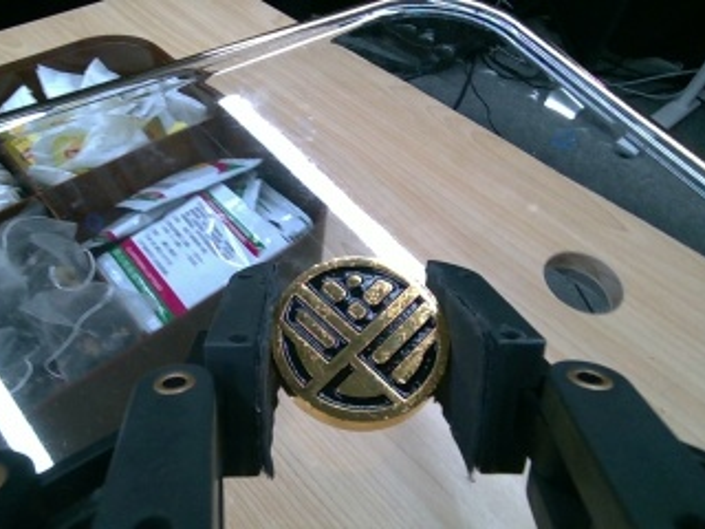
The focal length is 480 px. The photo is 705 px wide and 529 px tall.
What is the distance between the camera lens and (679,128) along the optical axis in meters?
1.631

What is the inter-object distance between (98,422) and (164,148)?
6.75 inches

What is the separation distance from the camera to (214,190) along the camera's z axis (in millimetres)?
268

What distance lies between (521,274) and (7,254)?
0.975 feet

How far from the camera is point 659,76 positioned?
1.769 meters

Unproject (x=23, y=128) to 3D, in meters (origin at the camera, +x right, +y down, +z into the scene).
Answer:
(-0.207, -0.086, 0.283)

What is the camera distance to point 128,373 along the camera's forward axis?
197 mm

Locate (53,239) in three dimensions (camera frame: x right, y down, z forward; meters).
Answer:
(-0.150, -0.013, 0.227)

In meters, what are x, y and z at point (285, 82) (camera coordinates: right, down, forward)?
(-0.063, -0.167, 0.437)

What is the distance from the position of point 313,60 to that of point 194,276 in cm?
31.1

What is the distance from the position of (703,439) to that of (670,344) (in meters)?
0.057

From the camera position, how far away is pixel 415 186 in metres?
0.367

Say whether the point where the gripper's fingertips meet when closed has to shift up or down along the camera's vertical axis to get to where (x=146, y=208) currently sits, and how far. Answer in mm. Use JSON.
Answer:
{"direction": "up", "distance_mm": 37}

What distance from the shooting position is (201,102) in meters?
0.322

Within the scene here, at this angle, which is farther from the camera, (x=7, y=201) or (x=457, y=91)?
(x=457, y=91)

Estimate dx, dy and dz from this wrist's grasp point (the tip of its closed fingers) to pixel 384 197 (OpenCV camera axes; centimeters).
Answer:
(2.4, -5.6, 24.3)

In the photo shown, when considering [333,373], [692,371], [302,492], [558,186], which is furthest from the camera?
[558,186]

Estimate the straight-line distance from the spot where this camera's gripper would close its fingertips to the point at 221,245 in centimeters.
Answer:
15.0

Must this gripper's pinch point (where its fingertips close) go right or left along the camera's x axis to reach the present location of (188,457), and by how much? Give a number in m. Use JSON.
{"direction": "left", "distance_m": 0.017}

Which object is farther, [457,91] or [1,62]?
[457,91]

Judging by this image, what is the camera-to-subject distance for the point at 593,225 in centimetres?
36.0

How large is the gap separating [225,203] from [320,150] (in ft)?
0.455

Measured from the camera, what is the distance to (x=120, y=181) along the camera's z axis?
283 millimetres

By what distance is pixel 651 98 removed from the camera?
1696 mm

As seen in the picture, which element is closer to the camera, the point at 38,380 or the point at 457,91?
the point at 38,380

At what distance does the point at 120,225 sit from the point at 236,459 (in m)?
0.210

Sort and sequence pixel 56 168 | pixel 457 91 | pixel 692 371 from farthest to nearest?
pixel 457 91
pixel 692 371
pixel 56 168
